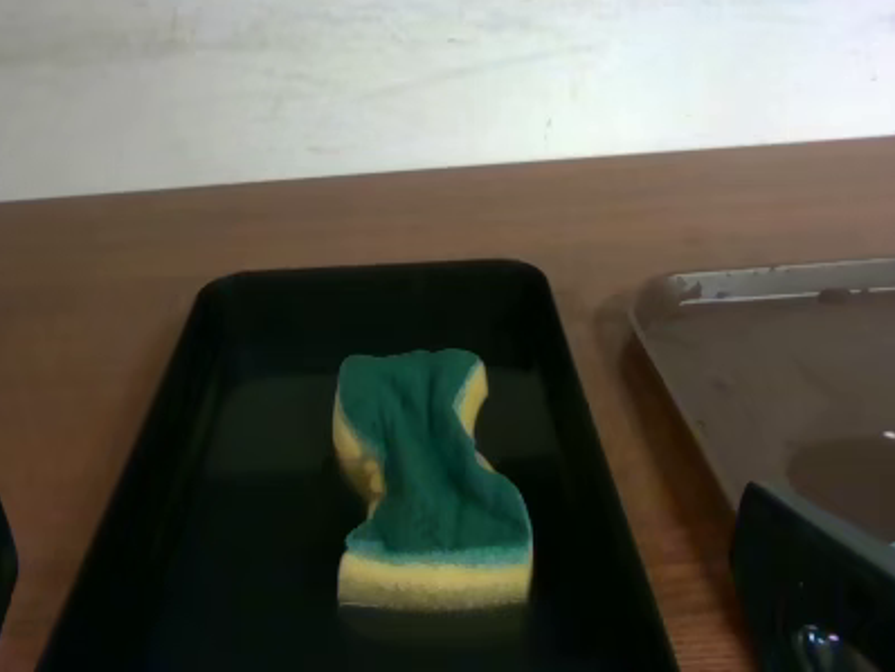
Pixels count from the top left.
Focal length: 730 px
how much the gripper must go left-right, up-down and front-back for touching the sponge at (437, 549)? Reply in plain English.
Answer:
Move 21 mm to the right, 126 mm down and 113 mm forward.
